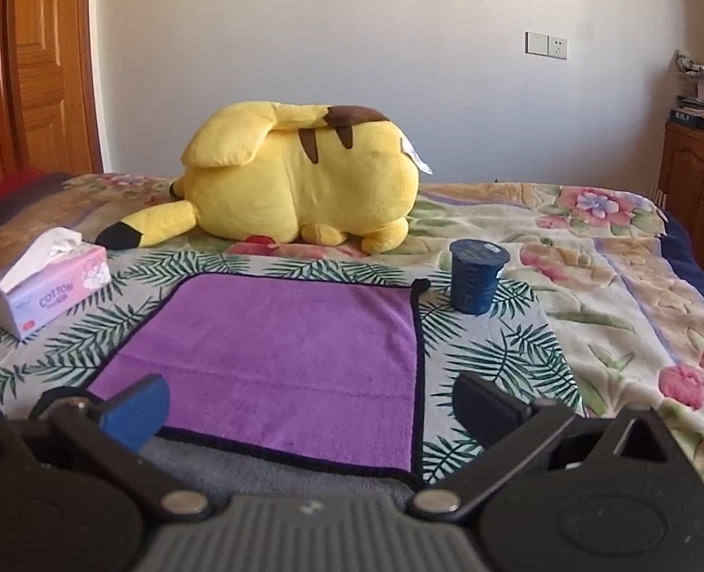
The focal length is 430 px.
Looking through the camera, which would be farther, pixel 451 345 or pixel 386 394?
pixel 451 345

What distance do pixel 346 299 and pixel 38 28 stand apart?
1.68 meters

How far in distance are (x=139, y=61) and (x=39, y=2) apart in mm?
546

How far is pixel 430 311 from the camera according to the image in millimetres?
456

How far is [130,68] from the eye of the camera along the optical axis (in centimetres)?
149.6

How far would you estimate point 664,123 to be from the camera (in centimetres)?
130.0

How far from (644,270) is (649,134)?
3.838 ft

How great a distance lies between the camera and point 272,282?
0.50 meters

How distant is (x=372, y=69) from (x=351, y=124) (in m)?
0.98

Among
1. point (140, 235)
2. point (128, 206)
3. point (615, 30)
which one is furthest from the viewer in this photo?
point (615, 30)

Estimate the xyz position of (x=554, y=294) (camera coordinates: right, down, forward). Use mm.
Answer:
(271, 12, 530)

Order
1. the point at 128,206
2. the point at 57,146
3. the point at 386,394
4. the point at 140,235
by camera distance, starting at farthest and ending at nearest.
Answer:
1. the point at 57,146
2. the point at 128,206
3. the point at 140,235
4. the point at 386,394

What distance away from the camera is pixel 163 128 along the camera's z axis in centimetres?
161.9

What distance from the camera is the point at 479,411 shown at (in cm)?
11.1

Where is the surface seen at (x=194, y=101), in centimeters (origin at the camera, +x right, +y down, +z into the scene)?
(-63.2, -75.7, 155.3)

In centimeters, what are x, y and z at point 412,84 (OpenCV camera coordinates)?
(23.1, -72.8, 143.1)

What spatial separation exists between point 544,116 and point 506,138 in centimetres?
17.8

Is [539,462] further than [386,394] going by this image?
No

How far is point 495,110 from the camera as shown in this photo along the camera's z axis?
1427 millimetres

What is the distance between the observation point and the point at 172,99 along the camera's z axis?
5.106 ft

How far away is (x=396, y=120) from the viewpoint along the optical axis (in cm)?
150.4

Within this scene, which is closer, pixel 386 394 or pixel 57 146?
pixel 386 394

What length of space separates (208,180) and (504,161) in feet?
4.08
